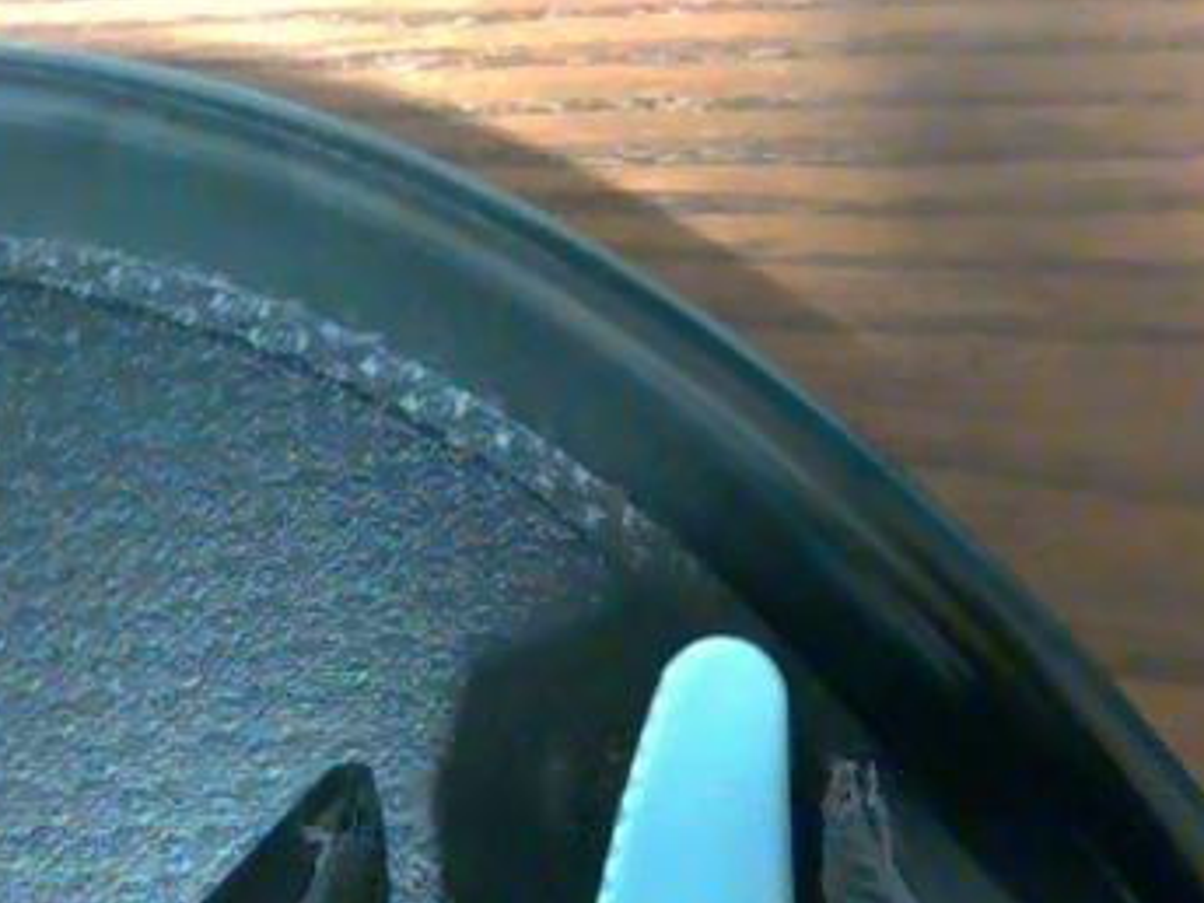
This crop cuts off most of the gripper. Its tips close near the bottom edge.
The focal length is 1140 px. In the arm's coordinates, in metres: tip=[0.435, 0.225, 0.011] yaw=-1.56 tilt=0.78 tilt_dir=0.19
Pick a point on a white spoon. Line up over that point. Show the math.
White spoon: at (694, 866)
Spot straight below the gripper: (610, 859)
Error right in the picture ≈ 0.007 m
Error up in the picture ≈ 0.000 m
Picture right, in the arm's axes = (cos(yaw), sin(yaw)) = (cos(-1.56), sin(-1.56)) = (0.011, -1.000)
Picture up, in the arm's axes = (-sin(yaw), cos(yaw)) = (1.000, 0.011)
Move = error right × picture right + error up × picture up = 0.007 × (0.011, -1.000) + 0.000 × (1.000, 0.011) = (0.000, -0.007) m
Target = tip + move = (0.435, 0.225) + (0.000, -0.007) = (0.435, 0.218) m
Distance to move = √(0.000² + (-0.007)²) = 0.007 m
Lined up to begin with (within 0.02 m)? 0.007 < 0.02, so yes
